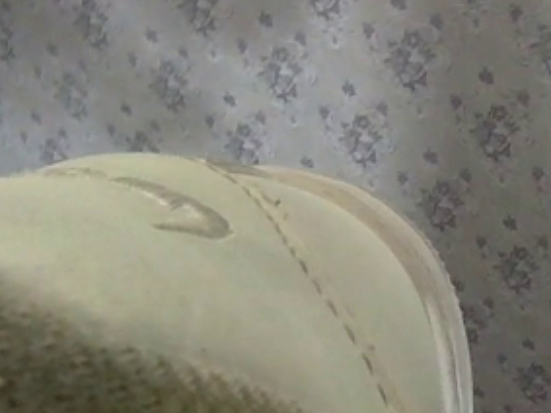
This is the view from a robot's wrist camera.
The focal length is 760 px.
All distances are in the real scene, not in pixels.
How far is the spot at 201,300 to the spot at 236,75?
That's roughly 62 centimetres.
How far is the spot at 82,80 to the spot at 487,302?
That's roughly 43 centimetres.
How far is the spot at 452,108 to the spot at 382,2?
That's roughly 10 centimetres.
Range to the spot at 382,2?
Depth: 57 centimetres.
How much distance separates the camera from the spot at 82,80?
It's roughly 75 centimetres from the lens.
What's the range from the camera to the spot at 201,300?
Maybe 6 centimetres.
